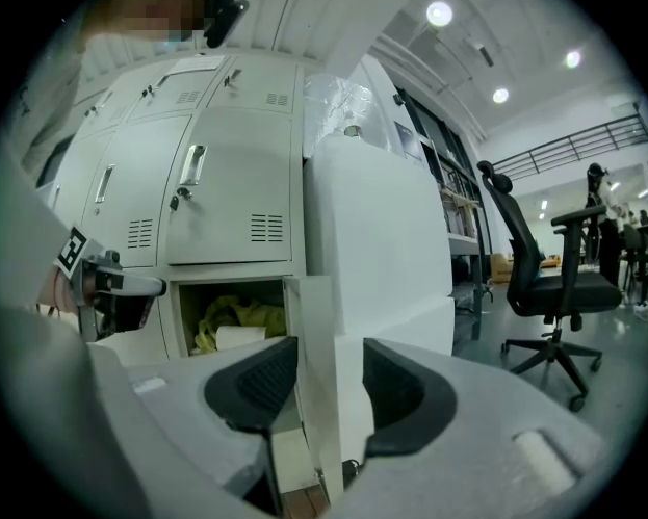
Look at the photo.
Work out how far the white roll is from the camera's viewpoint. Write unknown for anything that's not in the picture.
Its depth is about 13.8 inches.
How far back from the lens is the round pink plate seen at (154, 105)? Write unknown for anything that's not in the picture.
unknown
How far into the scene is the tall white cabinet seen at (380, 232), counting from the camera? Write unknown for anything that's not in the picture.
14.5 inches or so.
